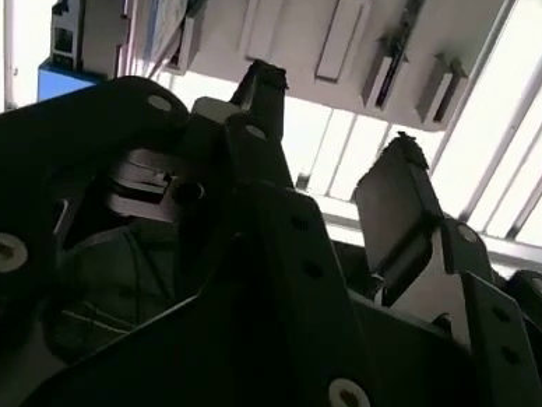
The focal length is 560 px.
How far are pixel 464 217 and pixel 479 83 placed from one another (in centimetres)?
10.5

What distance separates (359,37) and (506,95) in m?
0.107

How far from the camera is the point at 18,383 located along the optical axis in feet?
0.210

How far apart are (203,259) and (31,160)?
34 mm

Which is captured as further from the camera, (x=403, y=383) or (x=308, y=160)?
(x=308, y=160)

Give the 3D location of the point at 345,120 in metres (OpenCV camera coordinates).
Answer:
(0.049, -0.054, 0.357)

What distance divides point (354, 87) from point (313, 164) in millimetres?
68

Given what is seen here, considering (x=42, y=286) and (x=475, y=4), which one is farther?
(x=475, y=4)

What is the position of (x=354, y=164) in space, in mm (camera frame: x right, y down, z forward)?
(57, -27, 376)

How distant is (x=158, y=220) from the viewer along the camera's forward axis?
0.353 feet

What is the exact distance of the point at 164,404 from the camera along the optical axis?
6.5 centimetres

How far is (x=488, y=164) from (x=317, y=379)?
338 mm

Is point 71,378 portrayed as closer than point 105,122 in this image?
Yes

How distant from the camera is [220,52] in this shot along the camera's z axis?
32.6 centimetres

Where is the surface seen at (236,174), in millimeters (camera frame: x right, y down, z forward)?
(-6, -5, 98)

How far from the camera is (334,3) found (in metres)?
0.303

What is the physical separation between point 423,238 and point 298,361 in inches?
2.55

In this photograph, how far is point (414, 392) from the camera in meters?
0.079

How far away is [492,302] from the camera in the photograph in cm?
9.5

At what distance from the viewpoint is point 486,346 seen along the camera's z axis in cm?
8.3

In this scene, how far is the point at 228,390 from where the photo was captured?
0.070 metres

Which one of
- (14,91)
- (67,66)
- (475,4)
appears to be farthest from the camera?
(14,91)

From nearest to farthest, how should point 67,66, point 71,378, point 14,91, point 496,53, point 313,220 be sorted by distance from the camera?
point 71,378 → point 313,220 → point 67,66 → point 496,53 → point 14,91
